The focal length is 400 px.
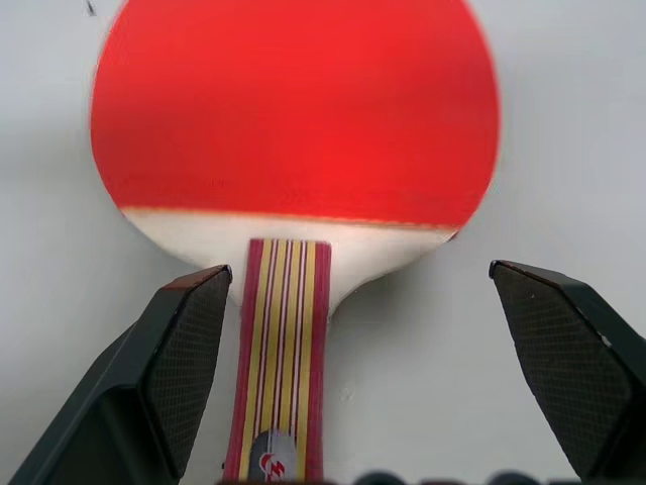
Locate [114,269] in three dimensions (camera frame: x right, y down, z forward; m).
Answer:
(-0.071, 0.009, 0.138)

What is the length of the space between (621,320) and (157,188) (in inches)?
5.20

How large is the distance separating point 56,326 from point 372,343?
108 millimetres

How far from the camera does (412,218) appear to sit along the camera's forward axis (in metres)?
0.136

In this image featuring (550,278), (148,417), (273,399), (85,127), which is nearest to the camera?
(148,417)

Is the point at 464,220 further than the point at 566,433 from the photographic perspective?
Yes

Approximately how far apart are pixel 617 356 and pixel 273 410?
84 millimetres

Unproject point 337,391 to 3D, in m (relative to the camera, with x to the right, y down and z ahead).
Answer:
(0.007, 0.049, 0.131)

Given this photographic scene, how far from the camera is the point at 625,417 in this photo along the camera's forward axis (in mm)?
61

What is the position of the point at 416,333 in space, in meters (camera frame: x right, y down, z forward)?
(0.034, 0.032, 0.137)

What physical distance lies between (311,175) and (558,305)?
87 millimetres

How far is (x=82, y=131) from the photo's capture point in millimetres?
152

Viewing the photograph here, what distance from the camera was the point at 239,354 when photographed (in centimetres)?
11.9

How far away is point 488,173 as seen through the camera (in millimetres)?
139

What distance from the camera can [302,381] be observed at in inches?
4.59

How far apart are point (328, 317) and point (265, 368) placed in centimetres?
2.4

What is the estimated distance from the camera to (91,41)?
0.537 ft

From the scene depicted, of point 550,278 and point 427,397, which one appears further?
point 427,397

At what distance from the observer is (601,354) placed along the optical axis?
0.213 ft

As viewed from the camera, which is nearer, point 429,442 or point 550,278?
point 550,278

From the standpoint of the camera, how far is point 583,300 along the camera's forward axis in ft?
0.239

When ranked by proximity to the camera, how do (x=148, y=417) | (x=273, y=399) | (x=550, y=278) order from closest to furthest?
1. (x=148, y=417)
2. (x=550, y=278)
3. (x=273, y=399)

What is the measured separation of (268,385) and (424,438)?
55mm
